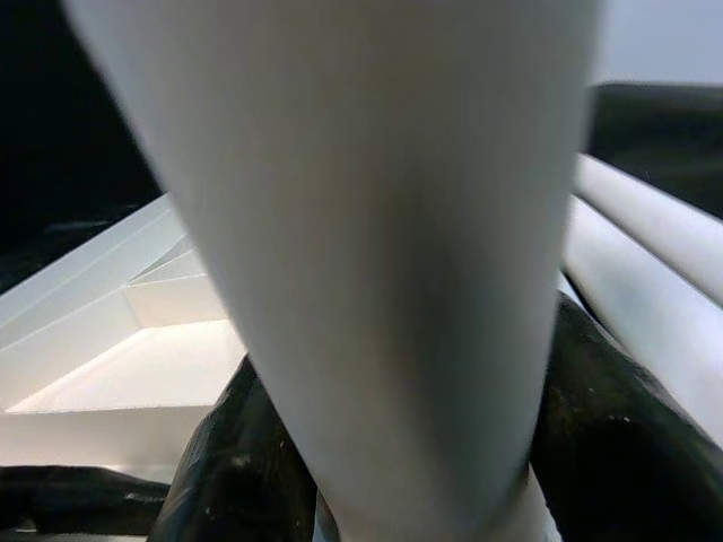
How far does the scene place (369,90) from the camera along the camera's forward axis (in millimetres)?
45

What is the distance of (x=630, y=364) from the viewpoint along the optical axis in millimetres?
61

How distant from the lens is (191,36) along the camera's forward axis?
4.3 cm

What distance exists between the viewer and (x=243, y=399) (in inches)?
2.51

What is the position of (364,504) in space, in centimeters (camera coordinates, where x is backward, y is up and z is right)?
(-6.3, -3.3, 0.0)

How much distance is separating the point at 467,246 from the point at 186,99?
1.36 inches

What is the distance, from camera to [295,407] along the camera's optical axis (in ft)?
0.19

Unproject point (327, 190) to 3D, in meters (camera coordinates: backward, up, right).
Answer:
(-0.050, 0.008, -0.004)

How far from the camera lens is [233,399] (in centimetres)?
6.4

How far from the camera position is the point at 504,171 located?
5.2cm

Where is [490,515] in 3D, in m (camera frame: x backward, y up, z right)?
(-0.064, -0.035, 0.018)

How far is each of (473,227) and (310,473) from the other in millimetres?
42

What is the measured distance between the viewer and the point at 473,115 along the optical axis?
48 millimetres

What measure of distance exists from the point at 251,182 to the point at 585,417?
1.97 inches

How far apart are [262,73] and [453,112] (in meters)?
0.02

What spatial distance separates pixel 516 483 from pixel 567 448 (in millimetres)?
10

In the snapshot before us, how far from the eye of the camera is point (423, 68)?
4.5 centimetres

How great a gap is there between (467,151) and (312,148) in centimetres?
1.7
